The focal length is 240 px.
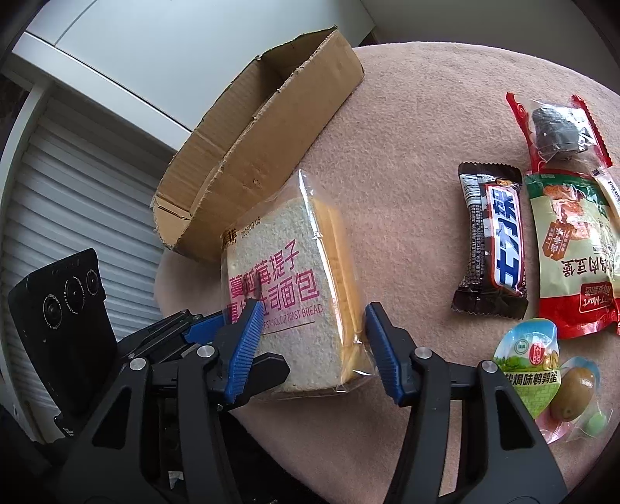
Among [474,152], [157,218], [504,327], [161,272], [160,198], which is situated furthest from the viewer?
[161,272]

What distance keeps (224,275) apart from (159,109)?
12.62 inches

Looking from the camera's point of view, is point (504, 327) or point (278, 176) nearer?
point (504, 327)

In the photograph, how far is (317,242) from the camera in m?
0.109

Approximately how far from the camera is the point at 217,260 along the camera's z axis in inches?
7.53

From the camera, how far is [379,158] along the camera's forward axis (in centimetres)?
16.3

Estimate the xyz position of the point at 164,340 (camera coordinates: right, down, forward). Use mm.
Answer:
(-103, 67, 135)

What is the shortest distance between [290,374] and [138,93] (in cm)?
41.1

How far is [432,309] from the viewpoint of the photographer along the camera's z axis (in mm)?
110

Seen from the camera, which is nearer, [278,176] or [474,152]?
[474,152]

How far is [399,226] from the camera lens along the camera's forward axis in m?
0.137

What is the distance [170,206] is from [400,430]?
33.2 cm

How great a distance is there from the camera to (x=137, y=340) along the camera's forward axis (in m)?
0.137

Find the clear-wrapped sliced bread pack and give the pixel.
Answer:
(295, 302)

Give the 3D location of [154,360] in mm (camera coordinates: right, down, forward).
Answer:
(-110, 81, 126)

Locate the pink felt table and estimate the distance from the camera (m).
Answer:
(407, 155), 0.150 m

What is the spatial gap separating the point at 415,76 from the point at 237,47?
1.114 feet

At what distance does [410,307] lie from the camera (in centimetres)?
11.7

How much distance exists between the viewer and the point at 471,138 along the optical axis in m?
0.125
